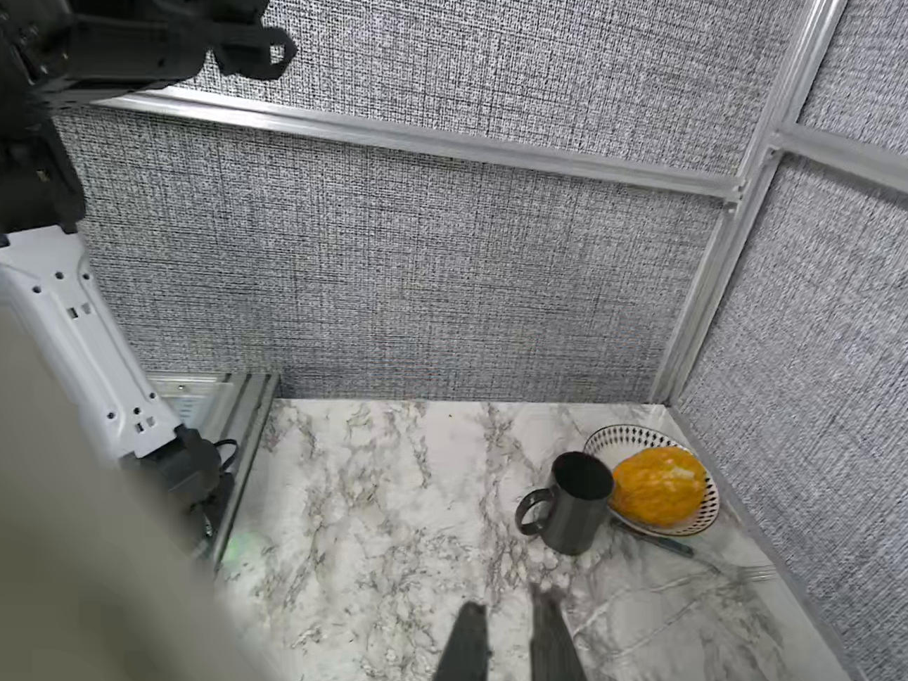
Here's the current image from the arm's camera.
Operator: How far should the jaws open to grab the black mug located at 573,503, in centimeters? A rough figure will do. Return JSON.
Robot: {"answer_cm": 9}
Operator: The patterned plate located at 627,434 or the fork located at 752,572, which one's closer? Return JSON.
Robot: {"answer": "fork"}
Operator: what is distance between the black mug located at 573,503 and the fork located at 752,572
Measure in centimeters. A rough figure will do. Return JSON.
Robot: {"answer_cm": 29}
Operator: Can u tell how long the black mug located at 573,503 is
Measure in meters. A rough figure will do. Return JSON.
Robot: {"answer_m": 0.12}
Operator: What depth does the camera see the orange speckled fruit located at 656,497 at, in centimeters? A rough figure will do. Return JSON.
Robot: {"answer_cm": 64}
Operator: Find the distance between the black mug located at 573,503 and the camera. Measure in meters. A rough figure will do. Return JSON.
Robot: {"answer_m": 0.57}
